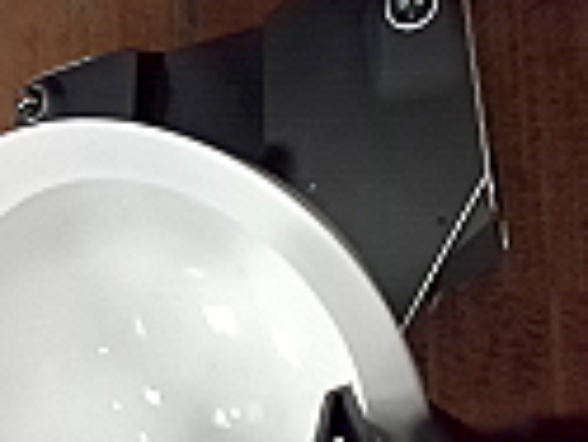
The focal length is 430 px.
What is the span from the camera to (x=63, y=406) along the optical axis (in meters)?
0.163

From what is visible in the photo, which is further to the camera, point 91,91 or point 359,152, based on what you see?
point 91,91

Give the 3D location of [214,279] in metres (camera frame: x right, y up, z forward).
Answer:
(-0.030, -0.023, 0.164)

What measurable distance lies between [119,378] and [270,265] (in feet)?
0.245

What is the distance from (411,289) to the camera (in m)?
0.392

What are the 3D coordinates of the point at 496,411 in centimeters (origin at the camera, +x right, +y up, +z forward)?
(30.9, -29.1, 63.7)

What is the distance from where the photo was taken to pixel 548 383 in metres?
0.616

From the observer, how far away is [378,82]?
446 millimetres

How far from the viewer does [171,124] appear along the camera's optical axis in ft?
1.907

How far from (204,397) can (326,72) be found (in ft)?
1.276

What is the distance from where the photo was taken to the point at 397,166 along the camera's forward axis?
42.4 centimetres

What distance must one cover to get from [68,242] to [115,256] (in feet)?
0.057

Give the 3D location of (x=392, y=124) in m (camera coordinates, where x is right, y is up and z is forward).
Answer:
(0.102, 0.099, 0.434)

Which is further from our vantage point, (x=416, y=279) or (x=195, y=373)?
(x=416, y=279)

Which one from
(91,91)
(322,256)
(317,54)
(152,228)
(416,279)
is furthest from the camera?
(91,91)

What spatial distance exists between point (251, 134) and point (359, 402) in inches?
16.32

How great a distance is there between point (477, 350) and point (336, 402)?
602mm

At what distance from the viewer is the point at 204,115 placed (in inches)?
22.02

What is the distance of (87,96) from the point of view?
1.999 ft

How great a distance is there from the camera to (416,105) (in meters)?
0.429

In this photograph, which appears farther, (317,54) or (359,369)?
(317,54)

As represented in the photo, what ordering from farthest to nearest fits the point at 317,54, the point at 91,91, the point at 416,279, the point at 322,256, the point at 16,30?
the point at 16,30 > the point at 91,91 > the point at 317,54 > the point at 416,279 > the point at 322,256

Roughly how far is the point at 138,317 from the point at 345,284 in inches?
3.33
